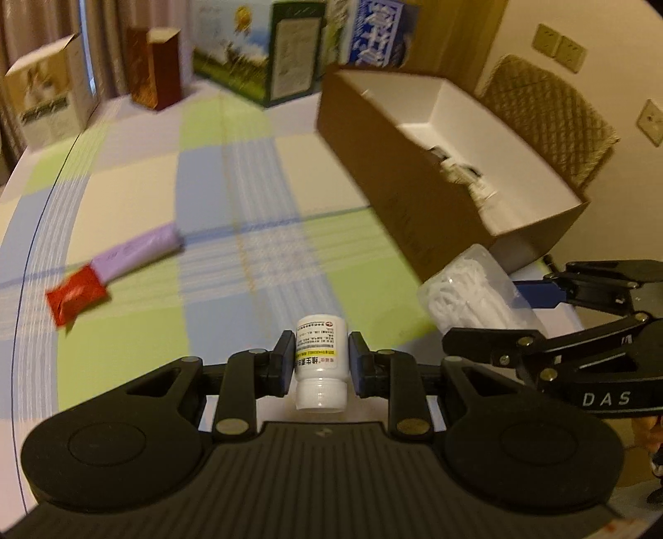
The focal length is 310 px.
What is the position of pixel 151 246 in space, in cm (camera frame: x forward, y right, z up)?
(28.2, -17.7, 2.2)

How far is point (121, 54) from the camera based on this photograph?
42.8cm

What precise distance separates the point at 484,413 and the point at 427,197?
24.3cm

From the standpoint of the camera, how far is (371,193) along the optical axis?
36.9 centimetres

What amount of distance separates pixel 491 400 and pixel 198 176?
0.40 m

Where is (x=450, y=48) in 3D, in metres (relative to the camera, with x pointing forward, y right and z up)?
(0.682, 0.366, 0.634)

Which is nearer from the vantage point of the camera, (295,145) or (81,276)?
(81,276)

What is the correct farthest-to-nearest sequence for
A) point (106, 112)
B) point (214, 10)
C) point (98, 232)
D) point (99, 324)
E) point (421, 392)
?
point (106, 112) > point (214, 10) > point (98, 232) > point (99, 324) > point (421, 392)

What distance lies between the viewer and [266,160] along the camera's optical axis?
0.41 metres

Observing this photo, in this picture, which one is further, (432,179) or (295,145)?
(295,145)

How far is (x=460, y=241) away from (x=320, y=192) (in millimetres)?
197

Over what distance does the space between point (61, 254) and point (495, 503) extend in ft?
1.38

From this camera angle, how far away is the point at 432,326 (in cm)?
29.7

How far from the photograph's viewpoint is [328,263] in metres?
0.33

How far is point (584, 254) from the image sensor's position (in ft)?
2.18

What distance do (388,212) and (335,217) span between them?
0.206 ft

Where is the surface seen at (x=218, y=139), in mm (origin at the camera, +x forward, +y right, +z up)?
(425, -160, 193)

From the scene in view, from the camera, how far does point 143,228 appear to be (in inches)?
12.35

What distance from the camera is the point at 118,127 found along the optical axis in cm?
42.3

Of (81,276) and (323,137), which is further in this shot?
(323,137)

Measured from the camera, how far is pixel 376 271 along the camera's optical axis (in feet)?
1.07

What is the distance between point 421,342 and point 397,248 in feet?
0.38

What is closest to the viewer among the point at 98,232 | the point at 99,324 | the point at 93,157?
the point at 99,324
